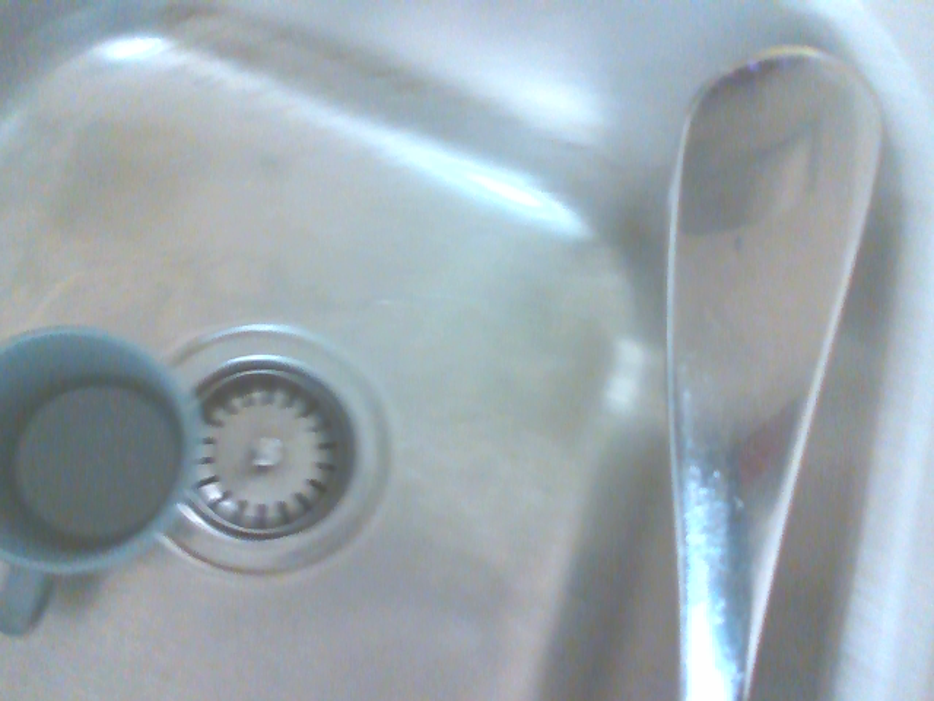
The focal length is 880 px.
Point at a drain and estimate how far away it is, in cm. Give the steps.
Position in the image: (294, 460)
Edges: (275, 569), (283, 327)
Span in the image = √((283 − 275)² + (569 − 327)²) = 242 px
Real span ≈ 11.1 cm
Distance = focal length × real span / span in the image = 880 × 11.1 / 242 = 40.4 cm
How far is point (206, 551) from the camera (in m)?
0.392
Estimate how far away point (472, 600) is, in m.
0.410
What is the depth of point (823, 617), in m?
0.253
